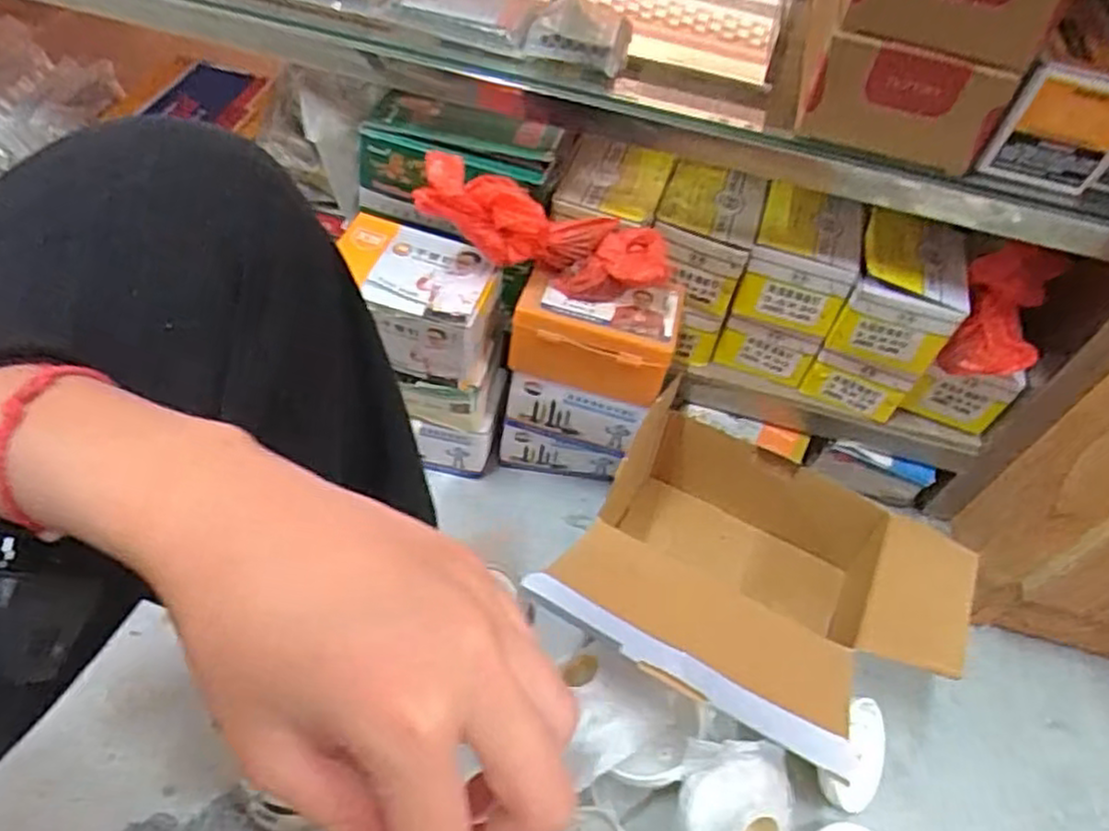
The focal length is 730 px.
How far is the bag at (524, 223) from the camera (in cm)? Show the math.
Endpoints: (414, 190), (666, 282)
Physical size ≈ 19.5 cm
Size in the image = √((666 − 414)² + (282 − 190)²) = 268 px
Depth = focal length × physical size ÷ size in the image = 730 × 19.5 ÷ 268 = 53.1 cm
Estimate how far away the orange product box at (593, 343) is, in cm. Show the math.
Endpoints: (511, 322), (675, 349)
Physical size ≈ 13.4 cm
Size in the image = √((675 − 511)² + (349 − 322)²) = 166 px
Depth = focal length × physical size ÷ size in the image = 730 × 13.4 ÷ 166 = 58.9 cm
